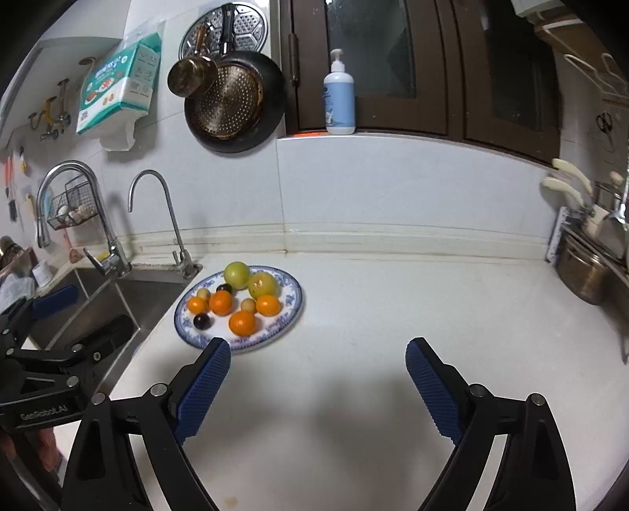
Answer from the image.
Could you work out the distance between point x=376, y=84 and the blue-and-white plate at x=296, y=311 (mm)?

489mm

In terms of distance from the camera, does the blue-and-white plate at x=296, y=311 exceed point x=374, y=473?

Yes

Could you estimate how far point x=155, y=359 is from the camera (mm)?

281mm

